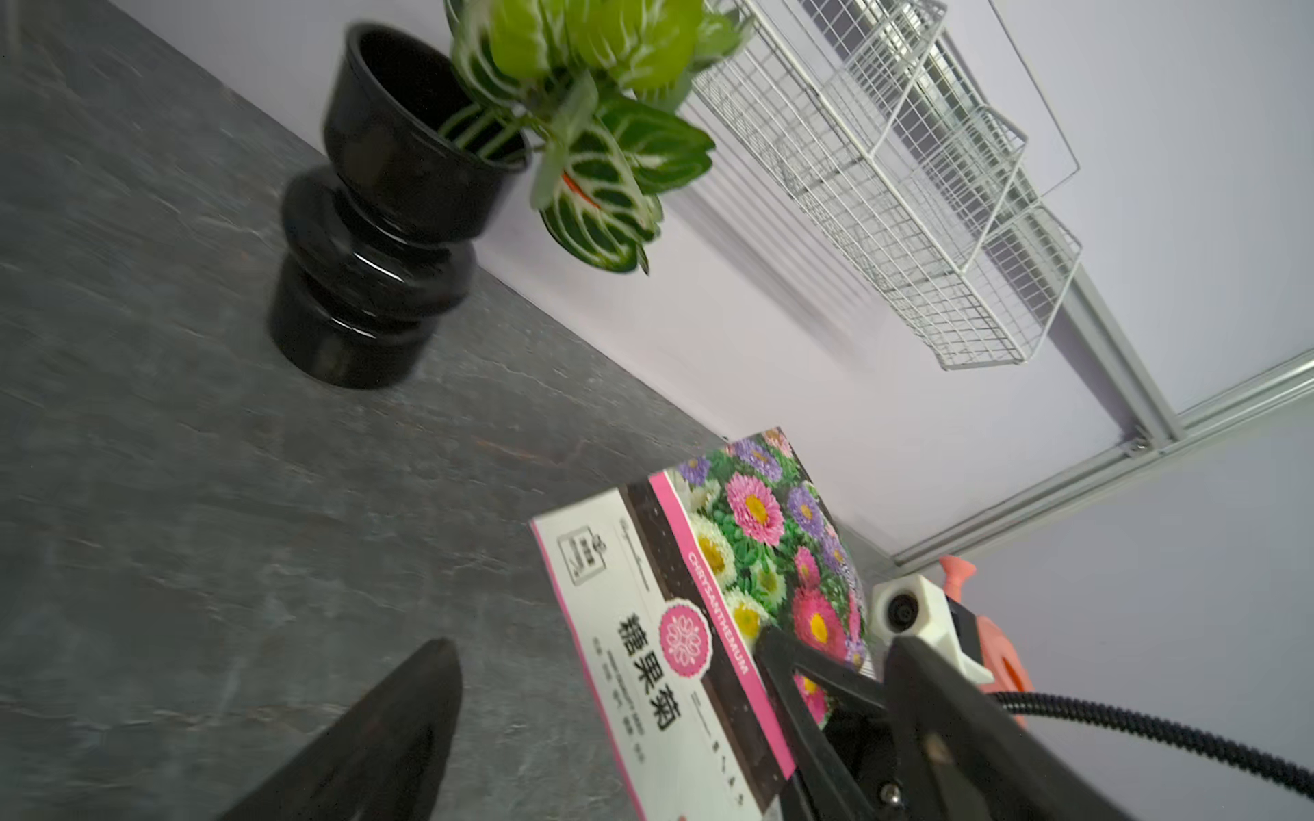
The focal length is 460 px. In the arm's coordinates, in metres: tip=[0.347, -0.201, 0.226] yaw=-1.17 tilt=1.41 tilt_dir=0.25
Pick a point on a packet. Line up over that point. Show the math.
Packet: at (710, 603)
Spot straight below the gripper: below the image
Offset right in the image ≈ 0.052 m
Offset up in the image ≈ 0.046 m
Image right, in the arm's axes = (cos(yaw), sin(yaw)) = (cos(-1.17), sin(-1.17)) = (0.390, -0.921)
Image up, in the arm's axes = (-sin(yaw), cos(yaw)) = (0.921, 0.390)
Move = offset right × image right + offset up × image up = 0.052 × (0.390, -0.921) + 0.046 × (0.921, 0.390) = (0.063, -0.030) m
New position = tip + move = (0.347, -0.201) + (0.063, -0.030) = (0.410, -0.231) m
Length of the move = √(0.063² + (-0.030)²) = 0.070 m
Lined up before moving (within 0.02 m)? 0.070 ≥ 0.02, so no
